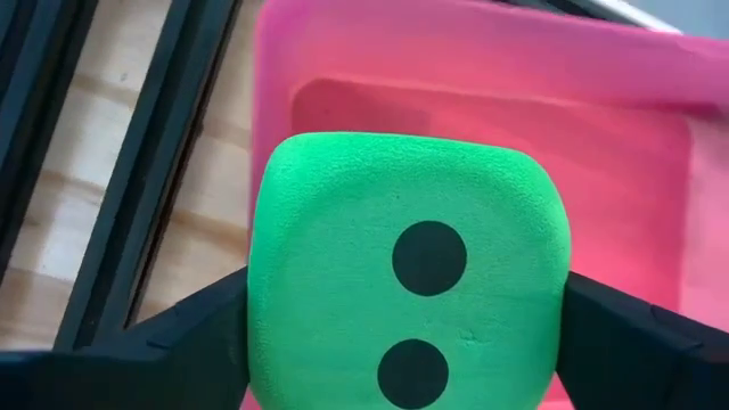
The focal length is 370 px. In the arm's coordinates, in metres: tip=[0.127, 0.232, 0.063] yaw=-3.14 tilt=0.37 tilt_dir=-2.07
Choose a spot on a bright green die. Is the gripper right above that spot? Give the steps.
Bright green die: at (410, 272)
Going straight down, the gripper lands at: (401, 272)
Gap right in the picture ≈ -0.006 m (as if seen from straight overhead; perspective puts the point's pixel right of the landing spot)
Gap up in the picture ≈ 0.005 m
Picture right, in the arm's axes = (cos(yaw), sin(yaw)) = (cos(-3.14), sin(-3.14)) = (-1.000, -0.002)
Picture up, in the arm's axes = (-sin(yaw), cos(yaw)) = (0.002, -1.000)
Move = gap right × picture right + gap up × picture up = -0.006 × (-1.000, -0.002) + 0.005 × (0.002, -1.000) = (0.006, -0.005) m
Goal = tip + move = (0.127, 0.232) + (0.006, -0.005) = (0.133, 0.227) m
Length of the move = √(0.006² + (-0.005)²) = 0.008 m
Lined up (within 0.02 m)? 0.008 < 0.02, so yes
